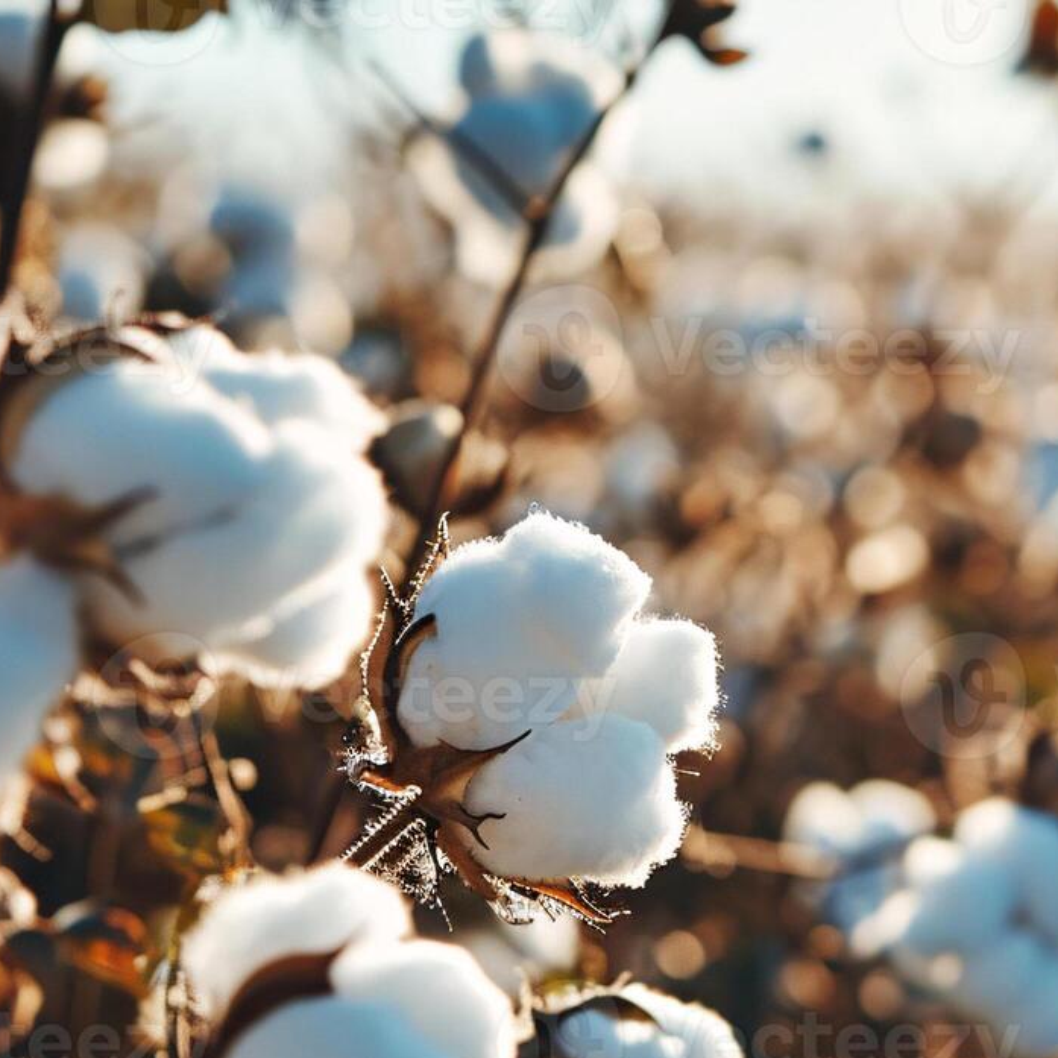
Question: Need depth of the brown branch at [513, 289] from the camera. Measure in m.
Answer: 0.491 metres

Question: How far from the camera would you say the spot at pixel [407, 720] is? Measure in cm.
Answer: 34.8 centimetres

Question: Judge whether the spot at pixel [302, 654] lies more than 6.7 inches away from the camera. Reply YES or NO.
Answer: YES

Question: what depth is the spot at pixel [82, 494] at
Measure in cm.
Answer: 26.8 centimetres

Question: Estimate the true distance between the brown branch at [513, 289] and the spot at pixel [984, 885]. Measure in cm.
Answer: 25.4 centimetres

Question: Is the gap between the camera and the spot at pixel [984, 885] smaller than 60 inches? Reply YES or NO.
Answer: YES

